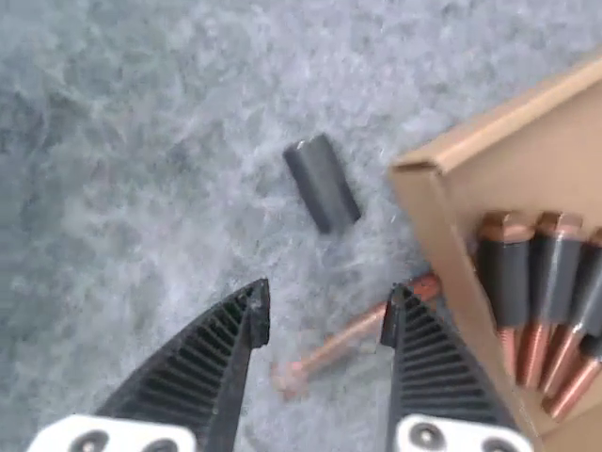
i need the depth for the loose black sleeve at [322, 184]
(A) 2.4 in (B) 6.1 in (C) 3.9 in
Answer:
(B)
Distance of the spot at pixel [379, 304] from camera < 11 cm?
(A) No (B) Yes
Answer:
(A)
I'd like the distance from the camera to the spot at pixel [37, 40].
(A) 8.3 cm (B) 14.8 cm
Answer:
(B)
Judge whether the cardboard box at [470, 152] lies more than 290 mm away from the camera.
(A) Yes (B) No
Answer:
(B)
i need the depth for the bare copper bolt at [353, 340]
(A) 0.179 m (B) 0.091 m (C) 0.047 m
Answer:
(A)
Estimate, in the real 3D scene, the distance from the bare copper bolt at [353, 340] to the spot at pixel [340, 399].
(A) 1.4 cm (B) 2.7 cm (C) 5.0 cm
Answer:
(B)
